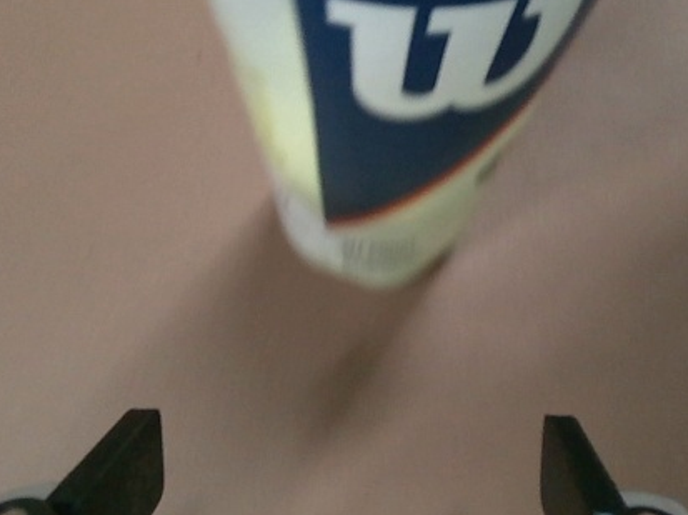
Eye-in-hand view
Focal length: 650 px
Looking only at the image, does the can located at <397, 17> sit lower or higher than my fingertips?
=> higher
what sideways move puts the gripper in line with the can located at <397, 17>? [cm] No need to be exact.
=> right: 1 cm
